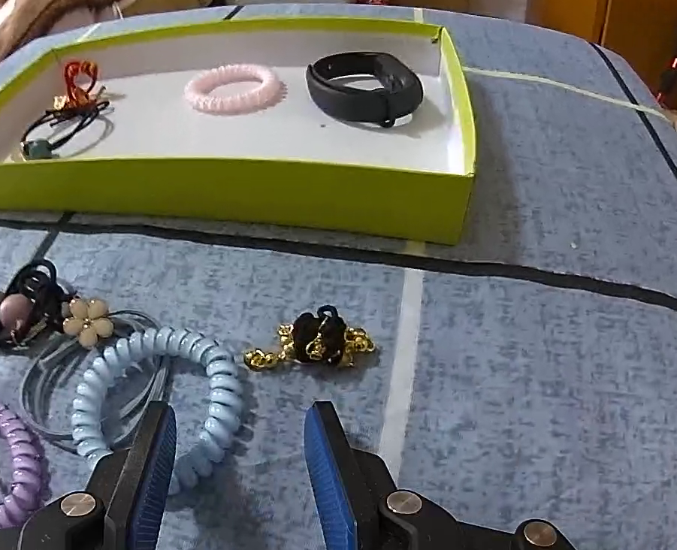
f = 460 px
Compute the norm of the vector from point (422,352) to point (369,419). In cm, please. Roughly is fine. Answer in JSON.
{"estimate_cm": 3}

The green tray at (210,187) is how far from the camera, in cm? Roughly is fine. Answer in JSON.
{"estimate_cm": 16}

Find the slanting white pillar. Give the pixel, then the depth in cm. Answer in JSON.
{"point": null, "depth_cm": null}

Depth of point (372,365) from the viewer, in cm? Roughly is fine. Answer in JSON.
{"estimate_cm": 14}

